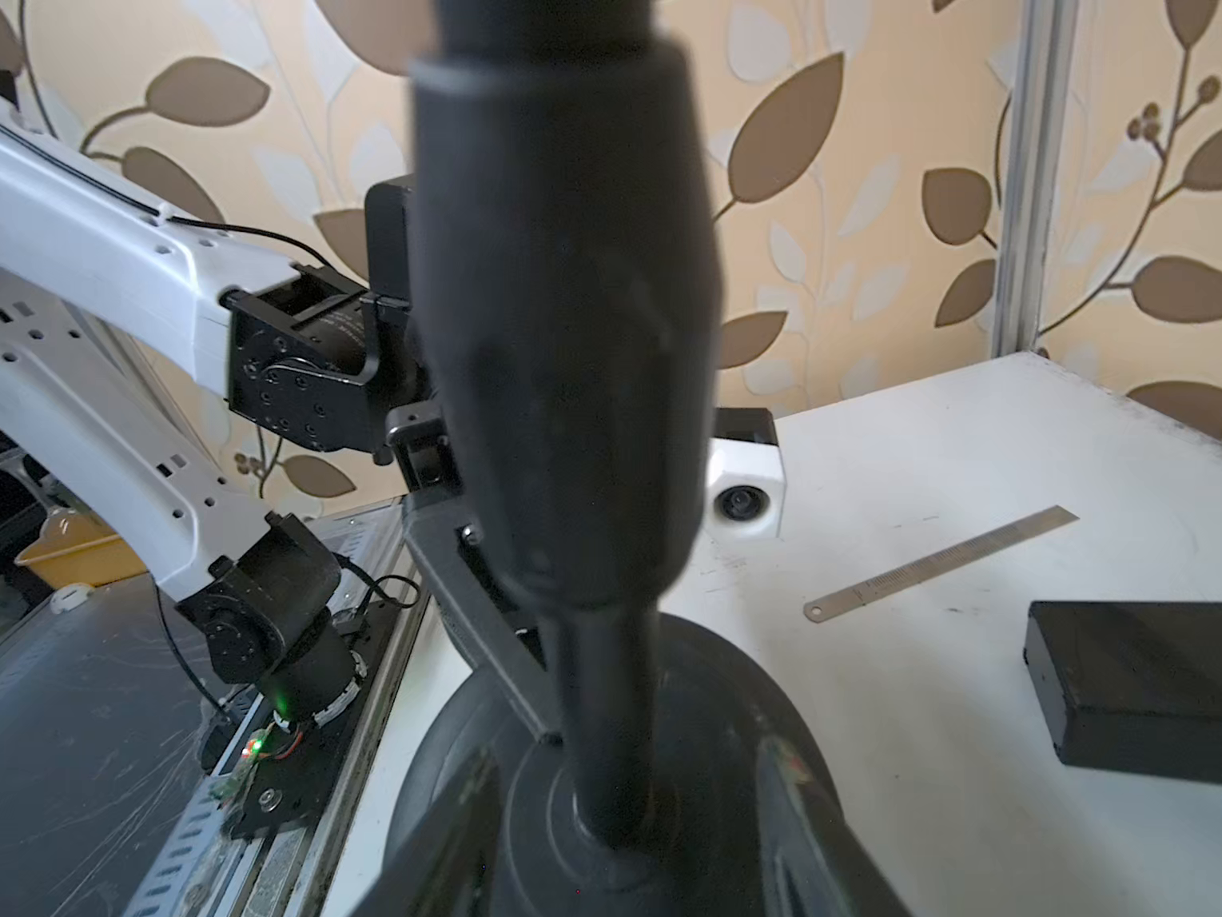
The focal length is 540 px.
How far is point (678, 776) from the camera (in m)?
0.130
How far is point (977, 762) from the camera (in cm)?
29.0
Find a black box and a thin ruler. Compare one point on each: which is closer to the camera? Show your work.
Black box: pixel (1184, 691), depth: about 25.2 cm
Thin ruler: pixel (1019, 531), depth: about 41.0 cm
Depths: 25.2 < 41.0
Closer to the camera: black box
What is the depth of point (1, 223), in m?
0.264
